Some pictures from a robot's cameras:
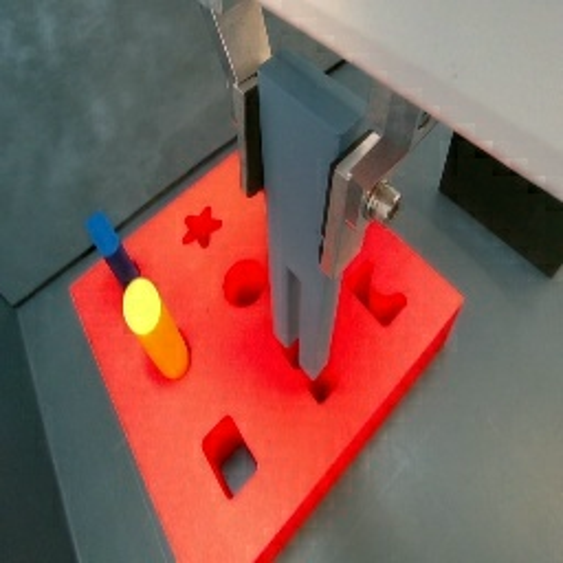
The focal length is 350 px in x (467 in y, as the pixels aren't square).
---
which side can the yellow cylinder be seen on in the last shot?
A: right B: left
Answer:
B
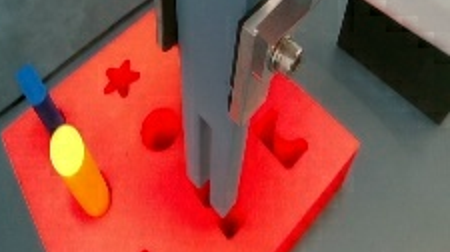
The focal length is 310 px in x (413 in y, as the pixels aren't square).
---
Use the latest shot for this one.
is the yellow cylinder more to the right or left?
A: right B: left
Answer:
B
